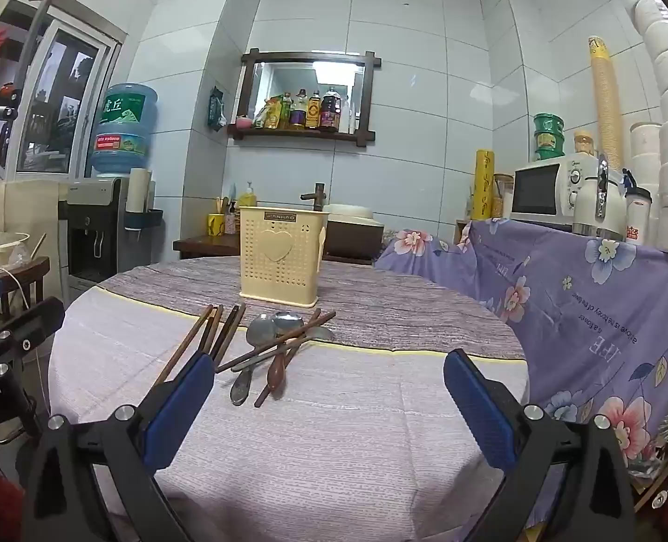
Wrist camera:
Looking at this photo, what's the depth of point x=239, y=177, in millimetres? Answer: 1438
what depth is point x=499, y=354 at
Use millimetres. Answer: 335
between point x=432, y=497 and point x=190, y=387 which is further from camera Answer: point x=432, y=497
I'd like the distance from the camera to point x=237, y=319. Use millimetres. Answer: 374
Along the viewing direction, how far away is point x=404, y=466, in millimetres? Answer: 157
Depth of point x=531, y=101 from the viewer, in millimetres? Answer: 938
Estimate the distance that separates point x=432, y=497 and point x=499, y=354. Use millimetres. Answer: 260
